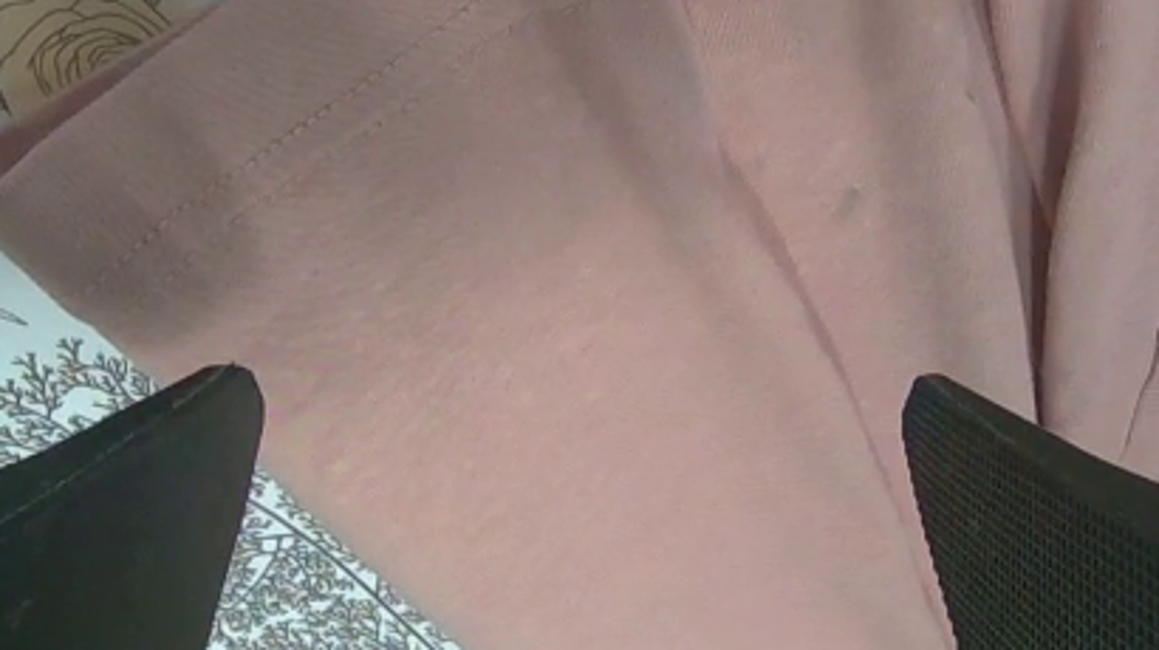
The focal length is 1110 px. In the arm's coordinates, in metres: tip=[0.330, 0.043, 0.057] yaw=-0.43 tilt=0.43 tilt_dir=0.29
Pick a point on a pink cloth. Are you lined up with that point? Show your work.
Pink cloth: at (979, 32)
Where the gripper would land: (511, 271)
Offset right in the picture: about 0.082 m
Offset up in the picture: about 0.028 m
Picture right, in the arm's axes = (cos(yaw), sin(yaw)) = (cos(-0.43), sin(-0.43)) = (0.909, -0.417)
Picture up, in the arm's axes = (-sin(yaw), cos(yaw)) = (0.417, 0.909)
Move = offset right * picture right + offset up * picture up = 0.082 * (0.909, -0.417) + 0.028 * (0.417, 0.909) = (0.086, -0.009) m
Target = tip + move = (0.330, 0.043) + (0.086, -0.009) = (0.416, 0.034) m
Distance to move = sqrt(0.086^2 + (-0.009)^2) = 0.086 m
Lined up (within 0.02 m)? 0.086 >= 0.02, so no
